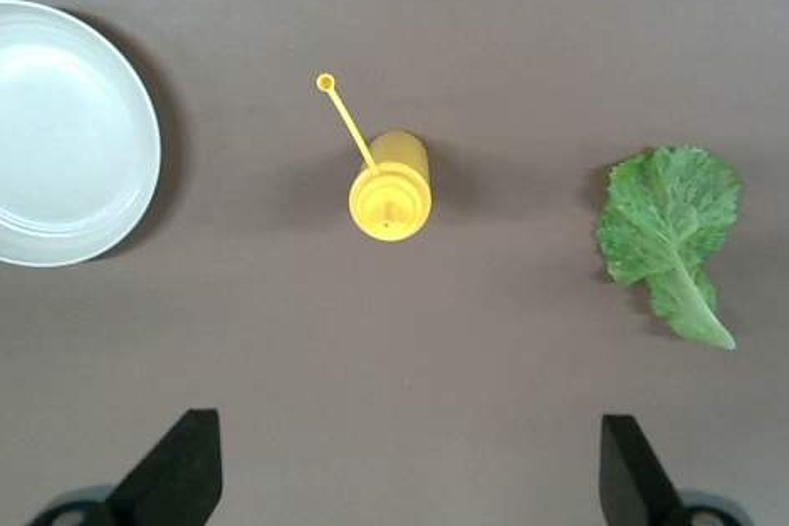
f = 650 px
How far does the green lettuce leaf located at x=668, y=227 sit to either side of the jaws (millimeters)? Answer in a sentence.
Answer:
The TCP must translate sideways to align with the green lettuce leaf located at x=668, y=227, by 179 mm right.
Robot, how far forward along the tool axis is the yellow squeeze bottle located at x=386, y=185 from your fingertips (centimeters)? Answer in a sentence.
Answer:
In the pointing direction, the distance still to close between the jaws and the yellow squeeze bottle located at x=386, y=185 is 21.0 cm.
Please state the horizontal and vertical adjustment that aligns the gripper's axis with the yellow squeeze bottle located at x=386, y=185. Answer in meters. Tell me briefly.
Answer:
Shift 0.028 m left and 0.040 m up.
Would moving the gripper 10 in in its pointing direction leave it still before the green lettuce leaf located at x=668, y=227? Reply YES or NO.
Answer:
YES
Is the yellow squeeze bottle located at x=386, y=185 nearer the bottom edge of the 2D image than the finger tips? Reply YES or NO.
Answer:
NO.
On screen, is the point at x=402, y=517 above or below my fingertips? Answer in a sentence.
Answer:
In the picture, the point at x=402, y=517 is below the fingertips.
